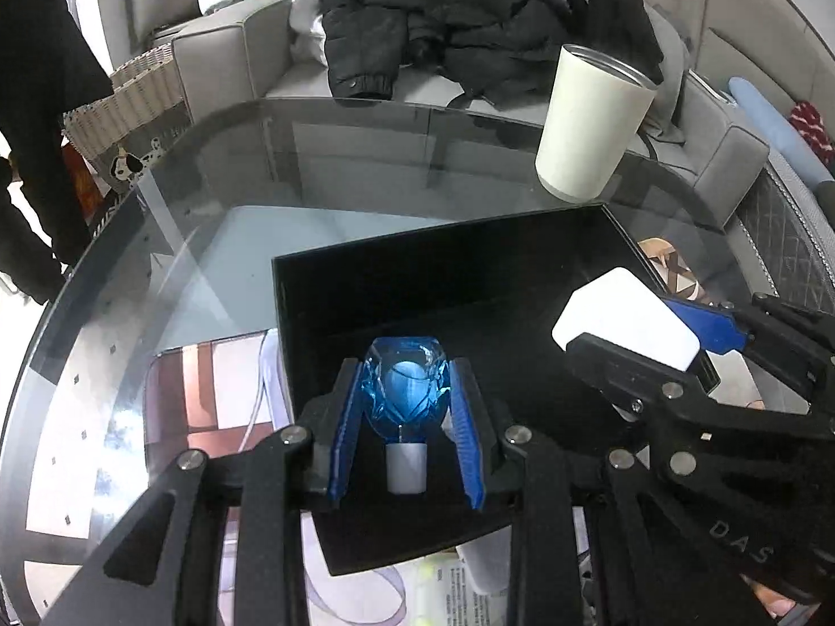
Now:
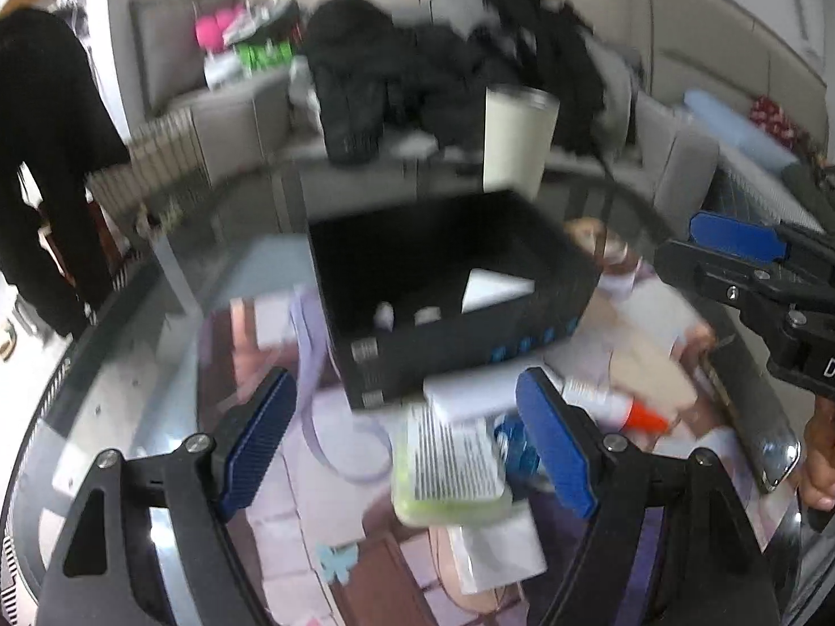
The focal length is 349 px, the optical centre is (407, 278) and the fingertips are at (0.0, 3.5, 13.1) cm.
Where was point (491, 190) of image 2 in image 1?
[563, 192]
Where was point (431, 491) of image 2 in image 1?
out of view
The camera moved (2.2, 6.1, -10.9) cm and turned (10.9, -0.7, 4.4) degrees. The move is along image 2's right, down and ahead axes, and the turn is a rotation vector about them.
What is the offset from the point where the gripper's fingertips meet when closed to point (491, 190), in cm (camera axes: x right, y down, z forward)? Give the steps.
Same point in image 1: (563, 192)
Lens distortion: too large to triangulate
Depth ≈ 27.8 cm
Right of the camera ≈ 7.0 cm
Down from the camera ≈ -7.4 cm
From the fingertips = (right, down, depth) − fingertips = (7.0, -7.4, 27.8) − (0.0, 3.5, 13.1) = (7.0, -10.9, 14.7) cm
Is that point where the fingertips would close? no
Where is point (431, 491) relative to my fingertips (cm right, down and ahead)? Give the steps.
Same point in image 1: out of view, so can't triangulate
Depth ≈ 13.5 cm
Right of the camera ≈ 1.1 cm
Down from the camera ≈ 9.5 cm
From the fingertips = (right, down, depth) − fingertips = (1.1, 9.5, 13.5) − (0.0, 3.5, 13.1) = (1.1, 6.0, 0.4) cm
Is that point where the fingertips would close? no
